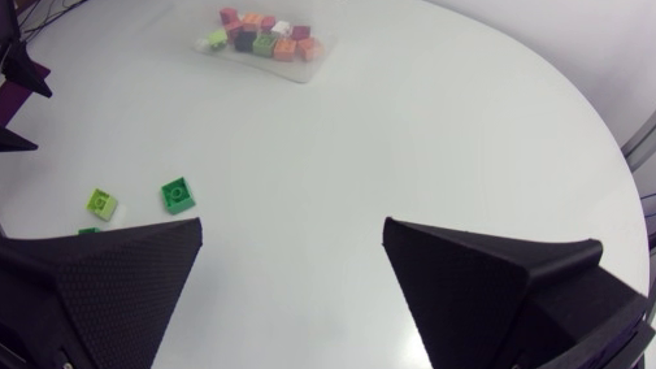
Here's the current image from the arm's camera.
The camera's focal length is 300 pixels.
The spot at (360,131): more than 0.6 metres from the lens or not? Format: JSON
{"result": false}

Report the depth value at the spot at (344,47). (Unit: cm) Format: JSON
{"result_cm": 47.3}

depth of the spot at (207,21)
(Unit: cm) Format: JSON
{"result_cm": 36.9}

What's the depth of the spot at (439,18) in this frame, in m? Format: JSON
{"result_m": 0.553}

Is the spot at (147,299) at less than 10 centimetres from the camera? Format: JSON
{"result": true}

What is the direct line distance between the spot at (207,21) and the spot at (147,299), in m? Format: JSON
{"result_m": 0.433}

